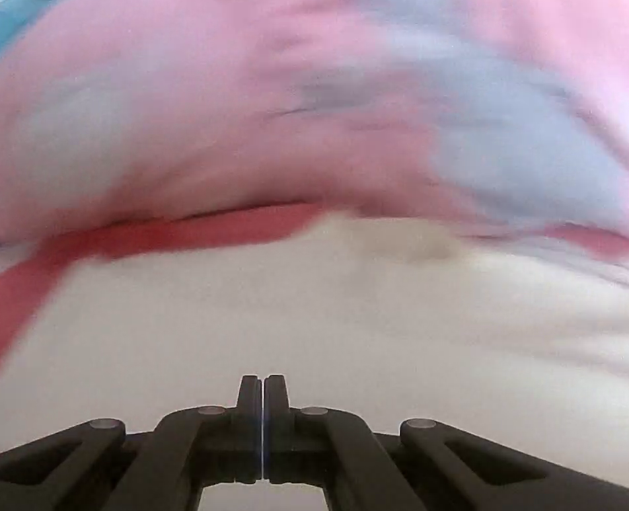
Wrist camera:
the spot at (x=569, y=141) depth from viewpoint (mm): 309
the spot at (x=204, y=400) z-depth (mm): 235
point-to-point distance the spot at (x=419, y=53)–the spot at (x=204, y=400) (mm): 270
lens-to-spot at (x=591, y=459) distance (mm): 185
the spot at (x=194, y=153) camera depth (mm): 337
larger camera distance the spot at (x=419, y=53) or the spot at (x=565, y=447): spot at (x=419, y=53)
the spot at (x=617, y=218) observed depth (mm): 317
